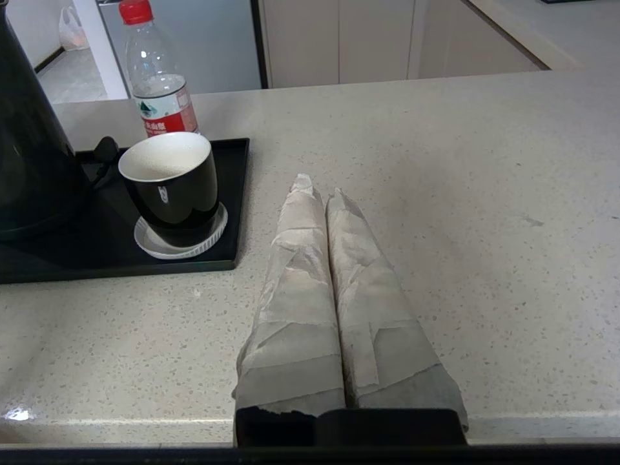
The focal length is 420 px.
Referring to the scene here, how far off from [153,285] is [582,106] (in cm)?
62.3

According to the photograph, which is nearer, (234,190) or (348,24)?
(234,190)

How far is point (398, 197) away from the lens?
19.04 inches

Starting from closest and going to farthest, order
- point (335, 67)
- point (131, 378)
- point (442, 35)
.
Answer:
point (131, 378) < point (442, 35) < point (335, 67)

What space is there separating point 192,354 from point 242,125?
388 mm

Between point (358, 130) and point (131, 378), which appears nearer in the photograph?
point (131, 378)

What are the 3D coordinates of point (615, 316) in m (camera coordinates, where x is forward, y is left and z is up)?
(0.361, -0.255, -0.071)

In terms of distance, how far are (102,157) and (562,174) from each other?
22.88 inches

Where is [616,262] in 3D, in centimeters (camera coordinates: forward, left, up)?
(40.2, -28.5, -2.8)

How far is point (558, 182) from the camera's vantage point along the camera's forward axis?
19.31 inches

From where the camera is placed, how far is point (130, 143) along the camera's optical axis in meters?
0.613

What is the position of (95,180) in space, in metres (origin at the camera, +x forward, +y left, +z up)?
(0.528, 0.278, 0.067)

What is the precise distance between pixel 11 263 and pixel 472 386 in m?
0.460

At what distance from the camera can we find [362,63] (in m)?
1.902

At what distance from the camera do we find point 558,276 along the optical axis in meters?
0.393

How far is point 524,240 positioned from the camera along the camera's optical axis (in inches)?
16.78

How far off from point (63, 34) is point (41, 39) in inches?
17.00

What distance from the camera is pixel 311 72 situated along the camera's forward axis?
1.928 m

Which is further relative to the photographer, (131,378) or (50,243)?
(50,243)

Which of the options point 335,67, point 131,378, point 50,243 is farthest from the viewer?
point 335,67

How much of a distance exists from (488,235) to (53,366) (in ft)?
1.382

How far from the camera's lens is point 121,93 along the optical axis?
6.013 ft

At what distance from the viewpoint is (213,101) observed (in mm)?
711
